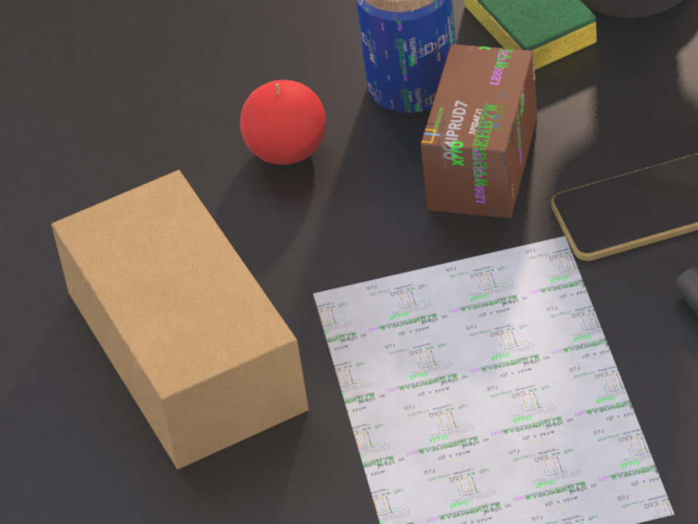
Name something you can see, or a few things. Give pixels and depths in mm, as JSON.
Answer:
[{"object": "box", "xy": [480, 131], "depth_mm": 2138}]

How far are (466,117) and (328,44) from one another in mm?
236

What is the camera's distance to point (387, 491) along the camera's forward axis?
6.536 ft

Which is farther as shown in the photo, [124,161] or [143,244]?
[124,161]

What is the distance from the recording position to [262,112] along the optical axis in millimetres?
2202

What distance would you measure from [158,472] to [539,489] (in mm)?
292

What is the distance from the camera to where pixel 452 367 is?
207.0 cm

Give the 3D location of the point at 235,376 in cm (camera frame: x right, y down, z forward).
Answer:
(-8.5, 8.6, 198.9)

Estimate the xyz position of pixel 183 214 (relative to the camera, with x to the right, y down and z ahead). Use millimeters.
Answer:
(-131, -38, 2098)

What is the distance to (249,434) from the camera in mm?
2039

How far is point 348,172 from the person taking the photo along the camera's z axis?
2.230 m

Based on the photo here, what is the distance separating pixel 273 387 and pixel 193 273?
11.2cm

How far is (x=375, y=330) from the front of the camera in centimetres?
210.5

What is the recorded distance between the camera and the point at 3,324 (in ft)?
7.051

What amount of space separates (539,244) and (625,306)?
0.323ft

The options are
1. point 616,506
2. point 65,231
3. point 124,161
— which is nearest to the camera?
point 616,506

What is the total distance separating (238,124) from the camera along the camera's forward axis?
2.284 meters

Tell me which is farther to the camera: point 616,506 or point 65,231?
point 65,231
